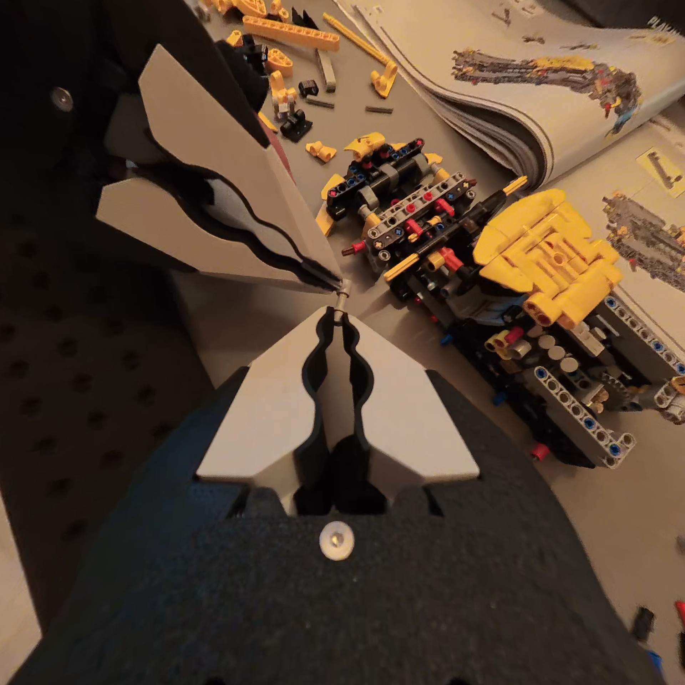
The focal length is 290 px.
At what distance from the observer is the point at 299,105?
23.7cm

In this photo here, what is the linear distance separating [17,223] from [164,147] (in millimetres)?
134

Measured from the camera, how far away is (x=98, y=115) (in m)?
0.101

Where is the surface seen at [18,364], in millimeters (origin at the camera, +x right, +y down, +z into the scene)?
(-162, 11, 144)

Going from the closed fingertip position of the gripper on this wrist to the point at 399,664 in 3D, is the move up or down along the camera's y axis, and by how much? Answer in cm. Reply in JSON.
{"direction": "down", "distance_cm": 5.7}

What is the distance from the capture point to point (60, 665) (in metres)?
0.040

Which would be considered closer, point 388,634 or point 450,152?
point 388,634

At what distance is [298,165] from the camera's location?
0.723 ft

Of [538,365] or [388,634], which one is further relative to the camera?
[538,365]

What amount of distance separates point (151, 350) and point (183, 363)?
0.055 feet

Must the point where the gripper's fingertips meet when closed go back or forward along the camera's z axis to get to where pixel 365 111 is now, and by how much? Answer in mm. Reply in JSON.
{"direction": "forward", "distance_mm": 90}

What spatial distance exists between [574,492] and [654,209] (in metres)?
0.241

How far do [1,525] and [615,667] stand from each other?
23.0 centimetres

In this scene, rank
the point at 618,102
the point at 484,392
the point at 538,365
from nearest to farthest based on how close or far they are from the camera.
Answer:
1. the point at 538,365
2. the point at 484,392
3. the point at 618,102

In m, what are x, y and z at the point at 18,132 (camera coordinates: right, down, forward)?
(-0.106, -0.069, 0.094)

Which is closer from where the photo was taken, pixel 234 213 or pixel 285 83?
pixel 234 213

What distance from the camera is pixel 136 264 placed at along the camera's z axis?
0.169 m

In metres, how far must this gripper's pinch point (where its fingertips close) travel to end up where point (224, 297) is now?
0.083

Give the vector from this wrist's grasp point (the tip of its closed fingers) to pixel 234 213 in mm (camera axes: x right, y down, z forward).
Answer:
(-76, -76, 51)

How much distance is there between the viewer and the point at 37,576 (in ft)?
0.400

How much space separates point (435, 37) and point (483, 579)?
402 millimetres

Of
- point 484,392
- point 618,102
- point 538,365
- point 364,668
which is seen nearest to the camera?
point 364,668

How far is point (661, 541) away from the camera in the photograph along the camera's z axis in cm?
16.8

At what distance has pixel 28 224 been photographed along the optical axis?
0.164 metres

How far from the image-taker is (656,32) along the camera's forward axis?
0.247 metres

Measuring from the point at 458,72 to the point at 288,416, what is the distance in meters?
0.338

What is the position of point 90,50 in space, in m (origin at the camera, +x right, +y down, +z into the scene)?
(-0.076, -0.088, 0.086)
